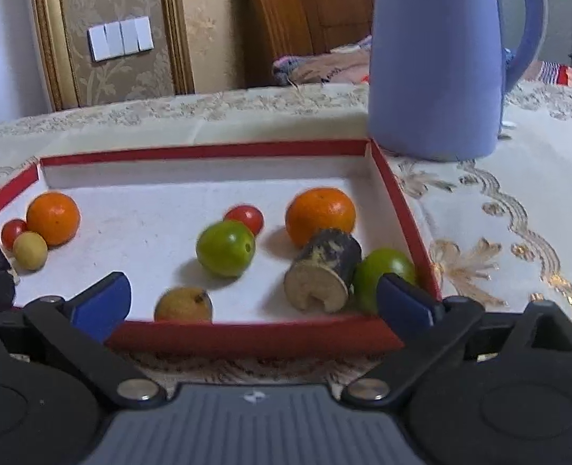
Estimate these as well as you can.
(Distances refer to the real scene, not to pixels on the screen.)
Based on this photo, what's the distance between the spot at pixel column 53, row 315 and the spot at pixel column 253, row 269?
16.8cm
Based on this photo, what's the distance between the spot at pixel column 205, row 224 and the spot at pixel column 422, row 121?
22.2cm
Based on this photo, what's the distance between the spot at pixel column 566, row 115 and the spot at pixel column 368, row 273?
49.2cm
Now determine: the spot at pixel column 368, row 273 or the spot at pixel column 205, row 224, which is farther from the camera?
the spot at pixel column 205, row 224
